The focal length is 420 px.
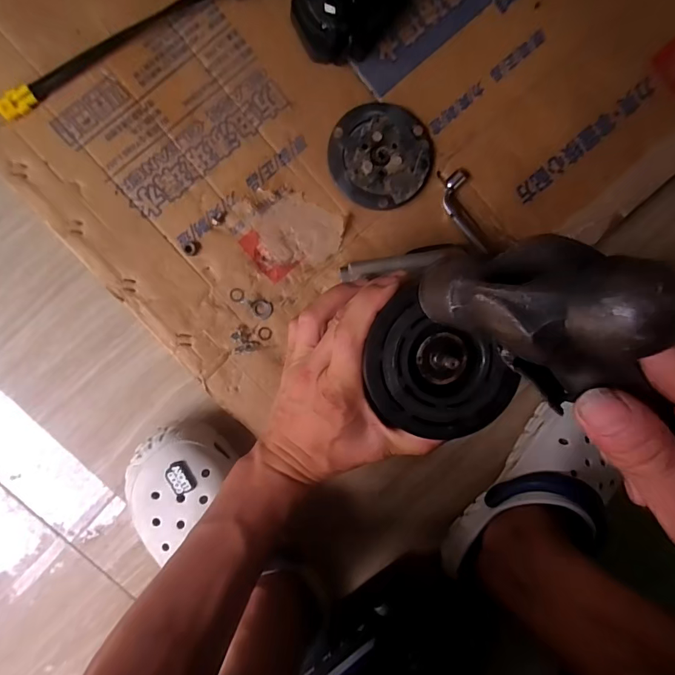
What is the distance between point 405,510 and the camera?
48.0cm

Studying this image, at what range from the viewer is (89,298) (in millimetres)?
413

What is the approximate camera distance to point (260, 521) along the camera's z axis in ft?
0.865

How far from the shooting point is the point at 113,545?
438mm

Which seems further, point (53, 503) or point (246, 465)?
point (53, 503)

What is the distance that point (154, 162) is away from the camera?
0.400 meters

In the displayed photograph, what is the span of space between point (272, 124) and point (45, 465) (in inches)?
16.27

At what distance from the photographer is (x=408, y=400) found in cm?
26.6

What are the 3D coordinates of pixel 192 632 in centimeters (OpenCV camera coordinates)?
(-7.6, 15.5, 21.9)

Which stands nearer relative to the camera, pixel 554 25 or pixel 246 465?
pixel 246 465

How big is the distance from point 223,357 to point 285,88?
0.271m

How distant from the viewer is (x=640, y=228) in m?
0.458

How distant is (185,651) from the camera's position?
8.37 inches

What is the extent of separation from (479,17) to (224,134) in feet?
0.917

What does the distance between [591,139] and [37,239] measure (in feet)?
1.860

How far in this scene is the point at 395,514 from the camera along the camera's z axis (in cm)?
47.7

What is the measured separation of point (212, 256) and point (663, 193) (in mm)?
483

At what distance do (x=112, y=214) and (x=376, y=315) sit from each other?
296mm

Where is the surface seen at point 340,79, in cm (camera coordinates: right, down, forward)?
(0.3, -25.4, 41.0)

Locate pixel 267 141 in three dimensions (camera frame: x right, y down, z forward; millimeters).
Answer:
(-69, -193, 410)

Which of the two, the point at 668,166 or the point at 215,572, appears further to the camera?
the point at 668,166

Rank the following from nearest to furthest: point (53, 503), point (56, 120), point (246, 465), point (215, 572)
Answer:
point (215, 572) → point (246, 465) → point (56, 120) → point (53, 503)

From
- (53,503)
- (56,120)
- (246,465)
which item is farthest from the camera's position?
(53,503)
